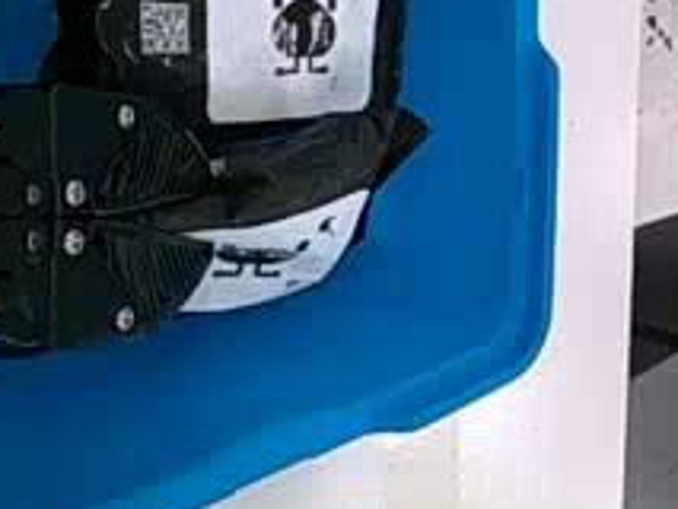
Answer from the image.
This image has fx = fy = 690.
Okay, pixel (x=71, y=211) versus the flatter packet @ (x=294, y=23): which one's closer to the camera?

pixel (x=71, y=211)

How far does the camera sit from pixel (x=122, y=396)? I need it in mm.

220

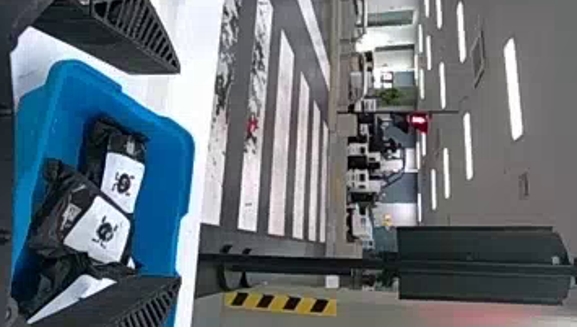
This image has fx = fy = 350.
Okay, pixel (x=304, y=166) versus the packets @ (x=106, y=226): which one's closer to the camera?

packets @ (x=106, y=226)

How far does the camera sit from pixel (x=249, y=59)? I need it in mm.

3036

